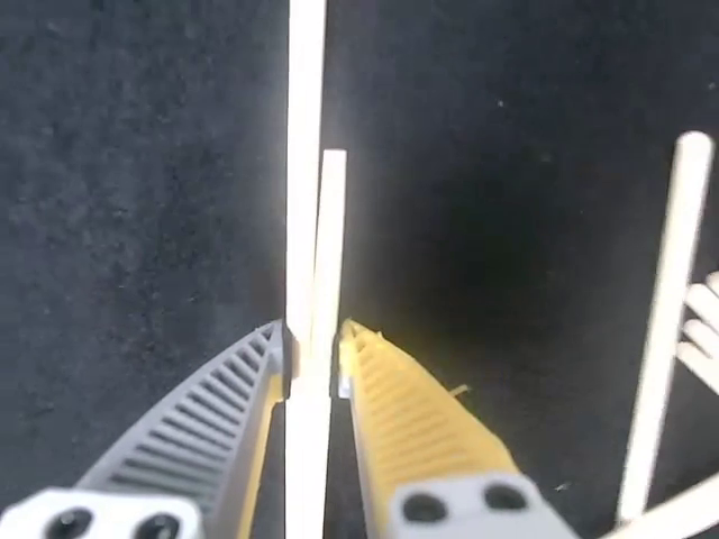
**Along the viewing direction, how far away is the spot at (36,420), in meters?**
I'd estimate 0.147 meters.

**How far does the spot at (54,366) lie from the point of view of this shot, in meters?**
About 0.139 meters.

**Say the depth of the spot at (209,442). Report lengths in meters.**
Around 0.087 meters.

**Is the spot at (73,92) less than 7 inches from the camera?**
yes

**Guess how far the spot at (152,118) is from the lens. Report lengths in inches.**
Estimated at 4.4 inches.

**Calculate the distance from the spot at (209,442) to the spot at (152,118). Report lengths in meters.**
About 0.069 meters apart.

